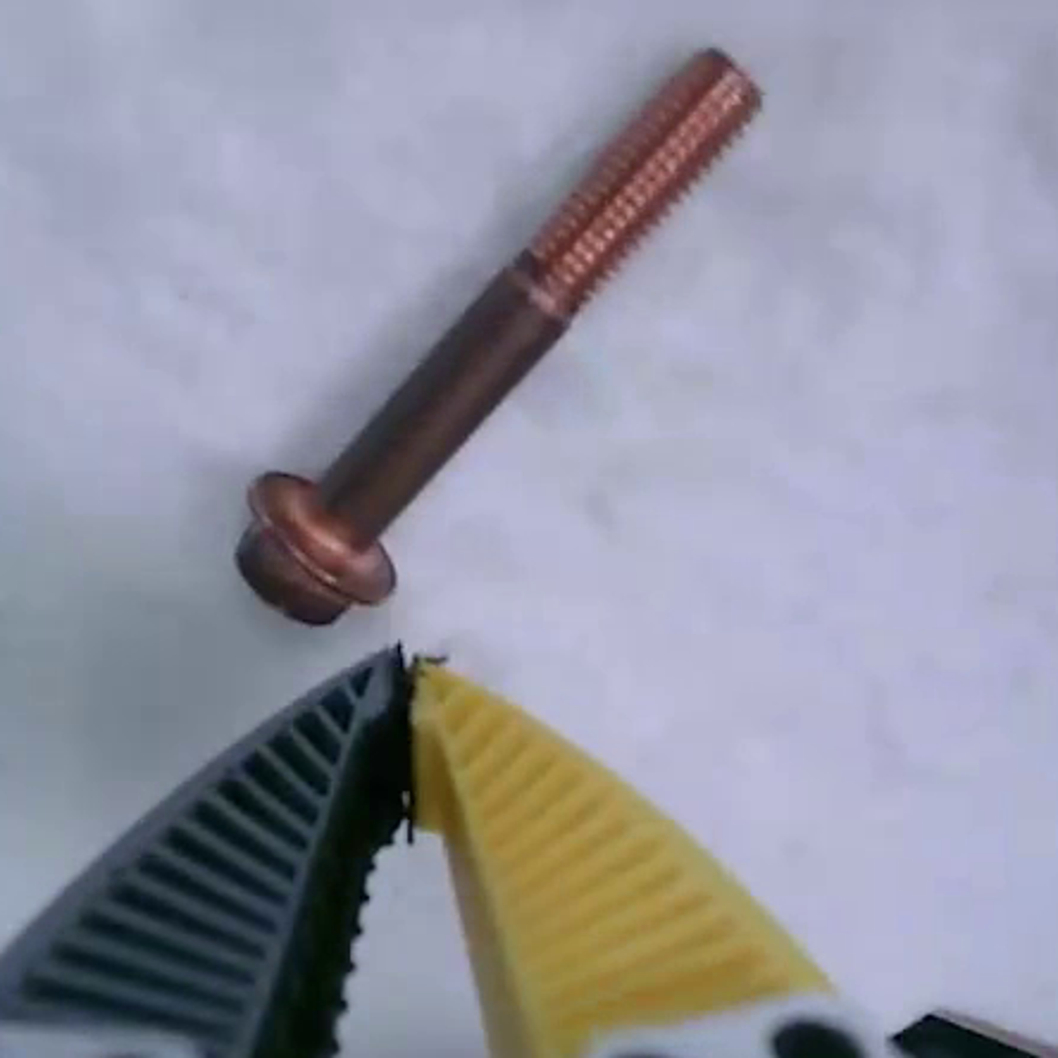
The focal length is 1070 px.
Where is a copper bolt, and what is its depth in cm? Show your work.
Pixel: (477, 365)
Opposite edges: (272, 603), (689, 58)
Size in pixels = √((689 − 272)² + (603 − 58)²) = 686 px
Physical size ≈ 7.7 cm
Depth = focal length × physical size ÷ size in pixels = 1070 × 7.7 ÷ 686 = 12.0 cm
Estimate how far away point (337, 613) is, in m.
0.13
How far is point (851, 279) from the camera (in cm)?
12.4
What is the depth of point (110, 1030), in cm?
7.7
